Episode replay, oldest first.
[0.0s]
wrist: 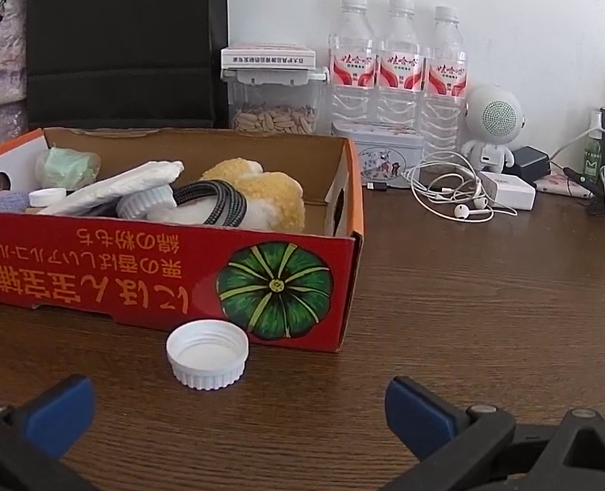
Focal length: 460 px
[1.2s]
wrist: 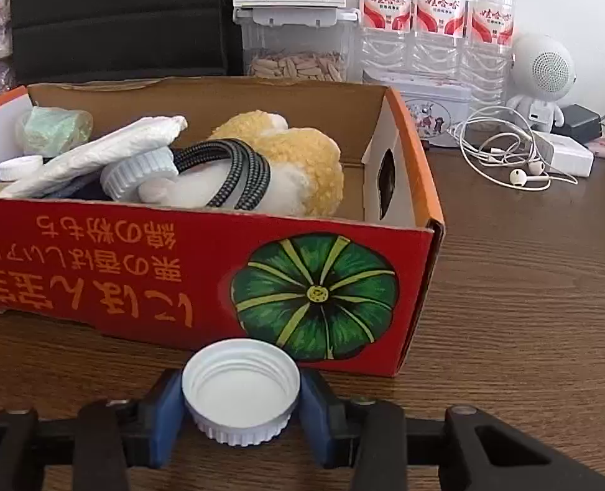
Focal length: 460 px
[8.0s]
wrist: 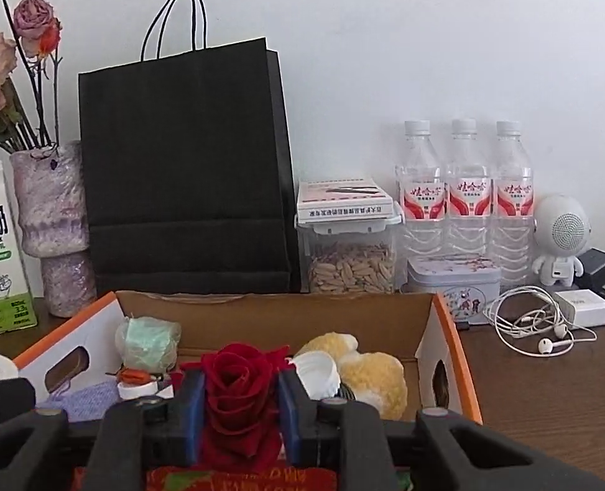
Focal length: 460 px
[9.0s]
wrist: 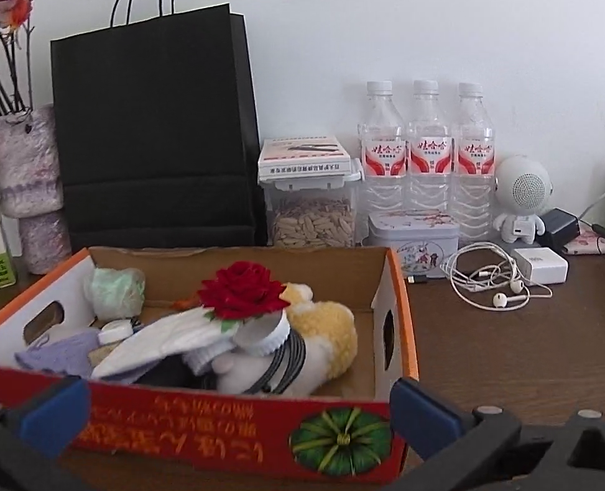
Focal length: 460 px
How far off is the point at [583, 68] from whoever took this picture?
It's about 56.4 cm away.
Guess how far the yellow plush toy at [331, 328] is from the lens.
Approximately 33.9 cm.
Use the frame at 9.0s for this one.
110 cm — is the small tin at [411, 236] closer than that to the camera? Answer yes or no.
yes
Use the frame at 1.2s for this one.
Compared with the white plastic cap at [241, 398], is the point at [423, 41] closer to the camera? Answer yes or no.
no
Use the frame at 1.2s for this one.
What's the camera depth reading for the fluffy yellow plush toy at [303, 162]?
Estimated at 24.3 cm.
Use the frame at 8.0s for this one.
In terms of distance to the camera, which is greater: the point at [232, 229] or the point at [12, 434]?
The point at [232, 229] is deeper.
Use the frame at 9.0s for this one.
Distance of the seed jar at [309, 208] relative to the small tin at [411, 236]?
It's about 12.3 cm.
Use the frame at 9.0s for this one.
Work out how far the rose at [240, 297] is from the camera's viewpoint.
Depth: 30.1 cm.
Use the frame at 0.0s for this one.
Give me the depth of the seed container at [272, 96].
About 50.4 cm from the camera.
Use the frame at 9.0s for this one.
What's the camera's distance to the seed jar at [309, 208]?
The seed jar at [309, 208] sits about 54.3 cm away.
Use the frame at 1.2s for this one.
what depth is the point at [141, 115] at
36.8 cm.
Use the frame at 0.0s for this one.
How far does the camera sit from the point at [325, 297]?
I'd say 23.4 cm.
